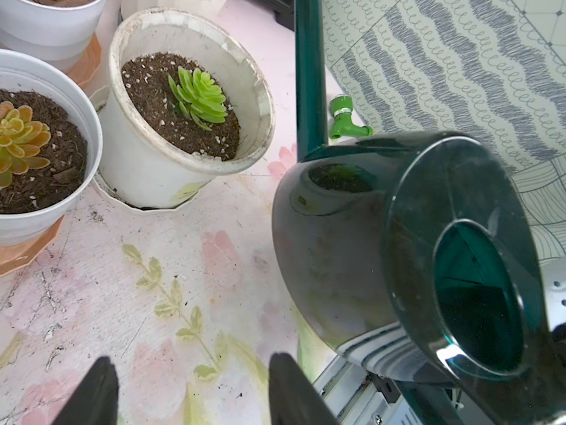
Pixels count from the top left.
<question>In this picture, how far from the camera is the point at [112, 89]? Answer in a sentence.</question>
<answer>The camera sees the point at [112, 89] at a depth of 236 mm.</answer>
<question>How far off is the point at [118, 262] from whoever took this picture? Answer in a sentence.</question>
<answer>The point at [118, 262] appears at a camera distance of 331 mm.</answer>
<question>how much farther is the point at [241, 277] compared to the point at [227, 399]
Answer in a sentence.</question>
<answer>From the camera, the point at [241, 277] is more distant than the point at [227, 399] by 61 mm.</answer>
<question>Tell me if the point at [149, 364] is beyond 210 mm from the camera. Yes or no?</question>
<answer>Yes.</answer>
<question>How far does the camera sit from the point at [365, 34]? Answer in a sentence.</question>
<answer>The z-distance from the camera to the point at [365, 34] is 762 mm.</answer>
